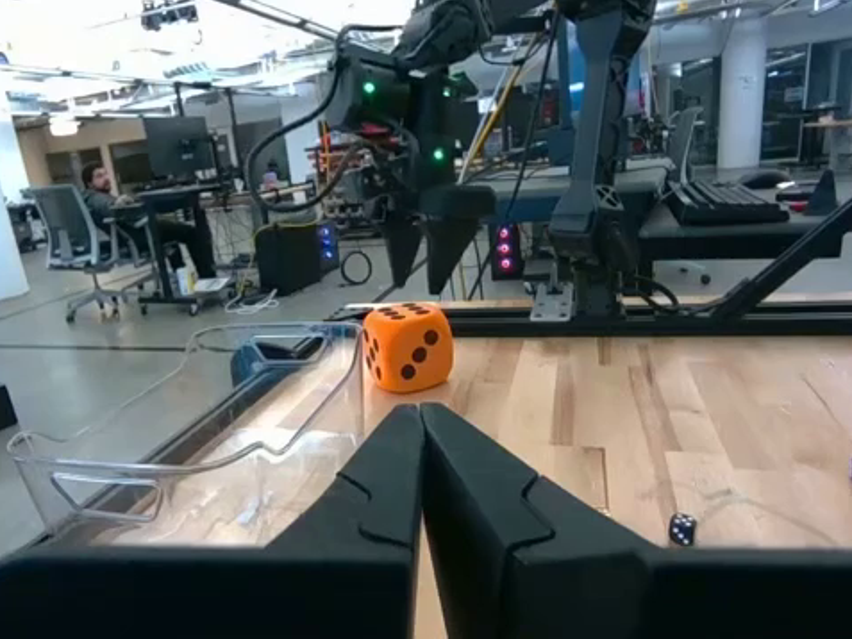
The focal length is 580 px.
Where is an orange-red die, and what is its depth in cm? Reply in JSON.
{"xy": [408, 341], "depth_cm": 60.6}
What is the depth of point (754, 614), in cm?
3.6
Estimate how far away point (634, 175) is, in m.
1.182
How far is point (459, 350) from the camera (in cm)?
72.6
